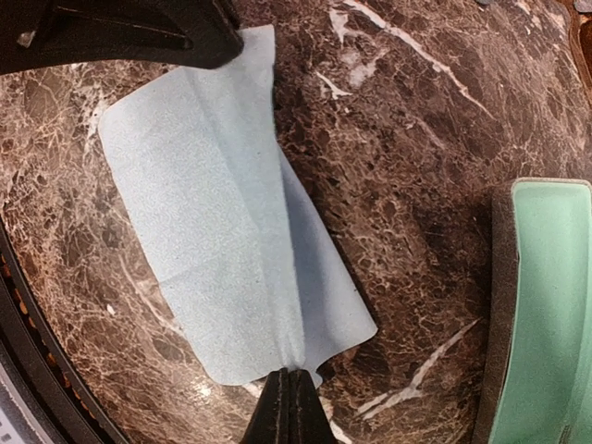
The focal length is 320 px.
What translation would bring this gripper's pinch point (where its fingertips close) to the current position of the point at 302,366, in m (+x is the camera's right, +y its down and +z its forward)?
(0.006, 0.008, 0.030)

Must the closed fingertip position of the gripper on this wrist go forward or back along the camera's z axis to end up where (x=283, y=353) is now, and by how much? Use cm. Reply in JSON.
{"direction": "forward", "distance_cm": 3.0}

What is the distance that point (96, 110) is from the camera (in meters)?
0.13

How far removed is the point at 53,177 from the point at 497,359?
22.8 cm

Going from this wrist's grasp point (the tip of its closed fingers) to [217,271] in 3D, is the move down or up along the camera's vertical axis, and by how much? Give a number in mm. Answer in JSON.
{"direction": "up", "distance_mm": 32}

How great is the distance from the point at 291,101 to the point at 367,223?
0.06 meters

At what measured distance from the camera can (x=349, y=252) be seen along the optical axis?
4.95 inches

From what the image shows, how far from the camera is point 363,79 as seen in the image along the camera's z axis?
12.7 centimetres

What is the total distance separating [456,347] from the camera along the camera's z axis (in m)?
0.12

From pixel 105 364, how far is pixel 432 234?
16.2cm

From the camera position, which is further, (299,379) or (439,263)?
(439,263)

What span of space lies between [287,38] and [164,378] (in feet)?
0.54

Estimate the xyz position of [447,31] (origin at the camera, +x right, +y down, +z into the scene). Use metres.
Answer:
(0.082, -0.097, 0.128)

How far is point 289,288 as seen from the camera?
0.12m

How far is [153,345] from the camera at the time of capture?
125 mm

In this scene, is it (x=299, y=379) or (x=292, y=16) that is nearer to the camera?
(x=299, y=379)

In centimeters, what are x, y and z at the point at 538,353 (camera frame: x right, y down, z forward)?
(13.3, 7.0, 12.2)

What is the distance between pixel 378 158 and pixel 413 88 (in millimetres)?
39

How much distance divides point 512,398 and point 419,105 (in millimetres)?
158

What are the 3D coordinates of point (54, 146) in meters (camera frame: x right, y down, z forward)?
(-0.117, -0.038, 0.126)

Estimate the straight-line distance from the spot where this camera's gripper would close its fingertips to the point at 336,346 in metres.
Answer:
0.04

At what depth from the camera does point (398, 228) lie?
126 mm

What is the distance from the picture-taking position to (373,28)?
0.13 m

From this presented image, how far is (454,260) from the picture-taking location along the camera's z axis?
12.6cm

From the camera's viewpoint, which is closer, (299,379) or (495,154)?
(299,379)
